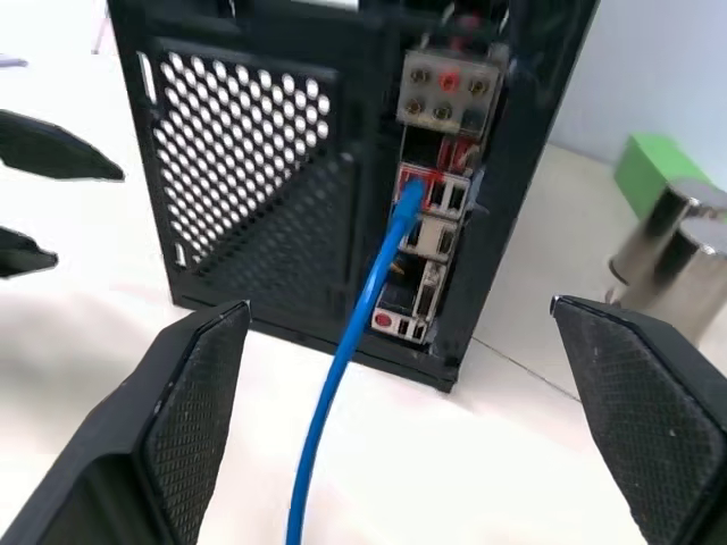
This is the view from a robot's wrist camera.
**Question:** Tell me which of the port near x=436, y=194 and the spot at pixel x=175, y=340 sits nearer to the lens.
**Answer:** spot at pixel x=175, y=340

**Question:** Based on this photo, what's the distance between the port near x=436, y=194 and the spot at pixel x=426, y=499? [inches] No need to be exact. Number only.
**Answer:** 6

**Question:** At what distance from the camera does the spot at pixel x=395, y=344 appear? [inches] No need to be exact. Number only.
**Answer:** 10

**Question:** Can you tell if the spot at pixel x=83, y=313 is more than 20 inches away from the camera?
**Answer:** No.

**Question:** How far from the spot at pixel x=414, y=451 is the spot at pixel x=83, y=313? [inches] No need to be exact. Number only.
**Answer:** 9

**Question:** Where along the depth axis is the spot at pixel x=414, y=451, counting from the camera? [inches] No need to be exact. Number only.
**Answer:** 9

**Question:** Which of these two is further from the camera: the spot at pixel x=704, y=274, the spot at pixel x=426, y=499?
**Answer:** spot at pixel x=704, y=274

